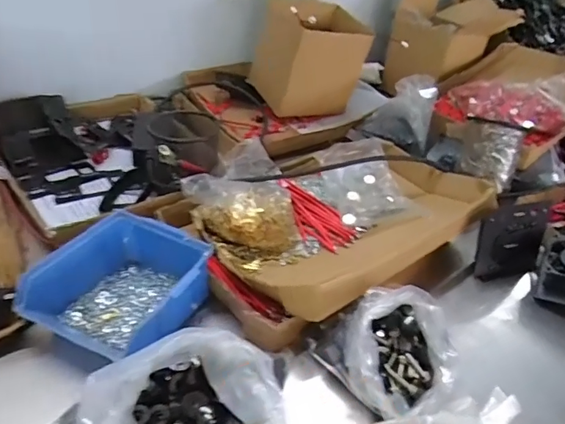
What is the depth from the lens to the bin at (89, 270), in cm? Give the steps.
Opposite edges: (52, 252), (188, 319)
Physical span across the line of sight ≈ 14.4 cm
Apparent span = √((188 - 52)² + (319 - 252)²) = 152 px
Focal length ≈ 480 px
Distance from the camera = focal length × physical span / apparent span = 480 × 14.4 / 152 = 45.5 cm
